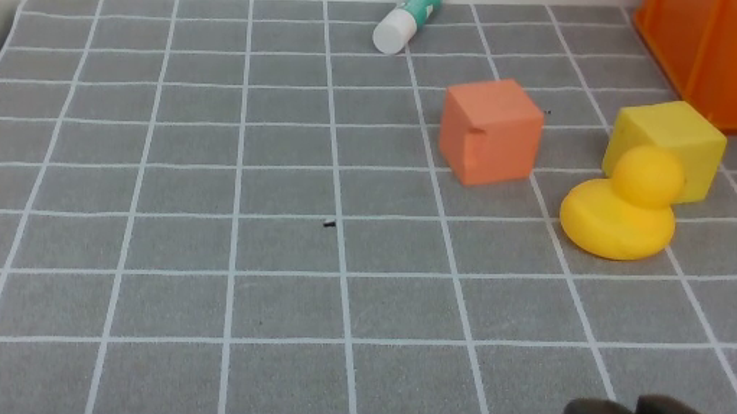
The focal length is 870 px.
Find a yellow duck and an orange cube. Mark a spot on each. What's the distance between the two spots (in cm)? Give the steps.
Yellow duck: pixel (618, 217), depth ≈ 38.2 cm
Orange cube: pixel (493, 123), depth ≈ 40.8 cm
Difference across the image ≈ 6.5 cm
Depth difference = 40.8 − 38.2 = 2.6 cm
Straight-line distance = √(difference across the image² + depth difference²) = √(6.5² + 2.6²) = 7.0 cm
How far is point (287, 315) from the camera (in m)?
0.360
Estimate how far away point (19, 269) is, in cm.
37.9
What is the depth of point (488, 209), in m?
0.416
